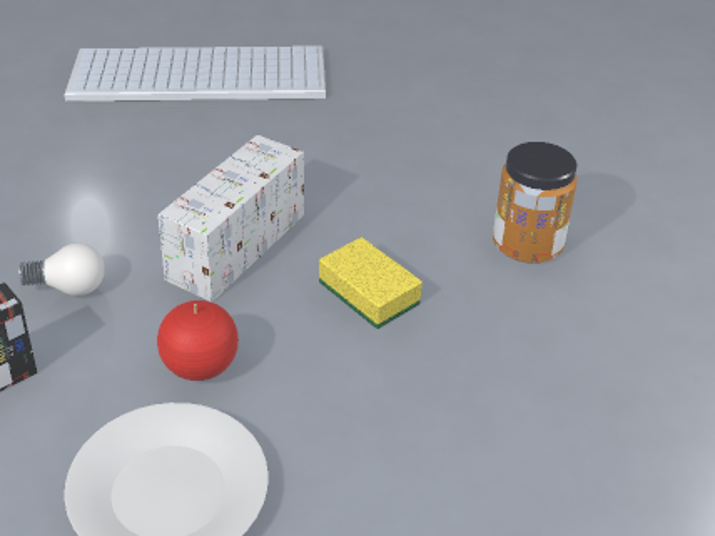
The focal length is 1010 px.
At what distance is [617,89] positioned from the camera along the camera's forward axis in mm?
1418

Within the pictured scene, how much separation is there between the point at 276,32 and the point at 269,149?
464 mm

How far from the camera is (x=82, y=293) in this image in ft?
3.411

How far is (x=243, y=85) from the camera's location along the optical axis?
4.479ft

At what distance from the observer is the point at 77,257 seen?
102.5 centimetres

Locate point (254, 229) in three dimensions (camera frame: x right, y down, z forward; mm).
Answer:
(-111, -41, 1083)

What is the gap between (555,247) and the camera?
111.4 centimetres

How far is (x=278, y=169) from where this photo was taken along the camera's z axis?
1089 millimetres

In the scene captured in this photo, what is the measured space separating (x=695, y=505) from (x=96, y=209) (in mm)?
708

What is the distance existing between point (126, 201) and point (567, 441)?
576 millimetres

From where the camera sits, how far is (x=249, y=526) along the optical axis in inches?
32.79

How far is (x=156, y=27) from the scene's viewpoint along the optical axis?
1.525 meters

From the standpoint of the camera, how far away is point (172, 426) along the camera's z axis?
0.917 meters

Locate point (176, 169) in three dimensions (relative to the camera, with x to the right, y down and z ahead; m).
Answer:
(-0.225, -0.122, 1.240)

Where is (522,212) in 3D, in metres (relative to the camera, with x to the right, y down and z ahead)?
(0.173, -0.059, 1.080)
